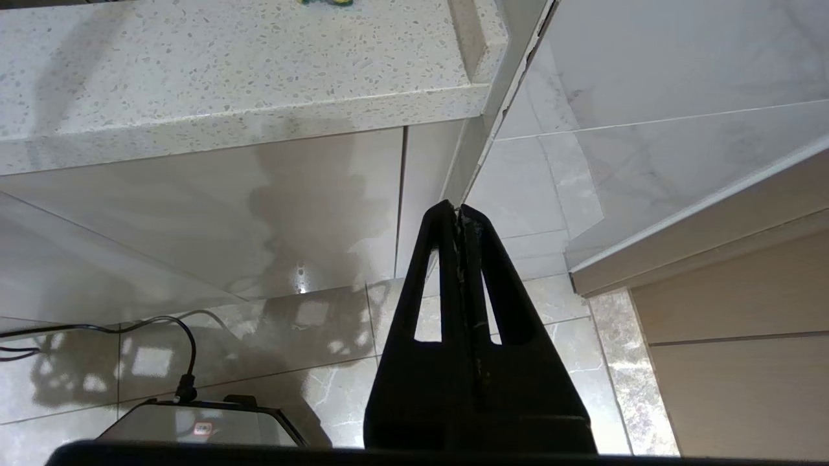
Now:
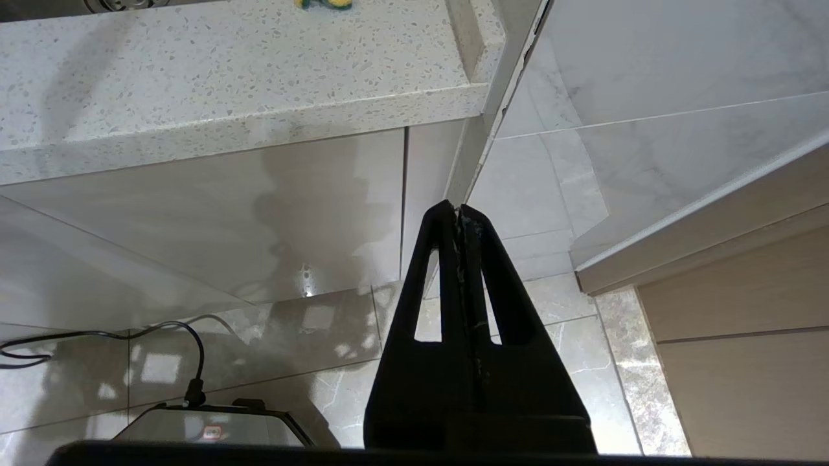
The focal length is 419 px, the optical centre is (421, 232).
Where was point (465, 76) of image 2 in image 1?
[466, 76]
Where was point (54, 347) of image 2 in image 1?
[43, 340]
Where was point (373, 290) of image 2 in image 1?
[367, 287]
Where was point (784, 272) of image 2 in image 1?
[776, 277]
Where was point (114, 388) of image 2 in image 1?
[105, 381]
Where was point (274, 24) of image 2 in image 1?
[274, 18]
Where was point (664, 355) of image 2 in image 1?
[655, 357]
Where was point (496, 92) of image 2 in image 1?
[497, 93]
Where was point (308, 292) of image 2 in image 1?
[302, 289]
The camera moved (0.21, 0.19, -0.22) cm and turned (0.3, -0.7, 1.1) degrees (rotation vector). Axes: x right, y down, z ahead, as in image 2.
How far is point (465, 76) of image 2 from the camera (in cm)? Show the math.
Same point in image 1: (466, 76)
Lens distortion: small
Without the rotation = (466, 76) rotated by (-0.3, 0.7, -1.1) degrees = (468, 77)
Shift in x = 468 - 465 = 3 px, too small to triangulate
Depth ~ 28.8 cm
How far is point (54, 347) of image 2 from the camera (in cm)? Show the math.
Same point in image 1: (43, 340)
Lens distortion: too large to triangulate
Depth ~ 97.8 cm
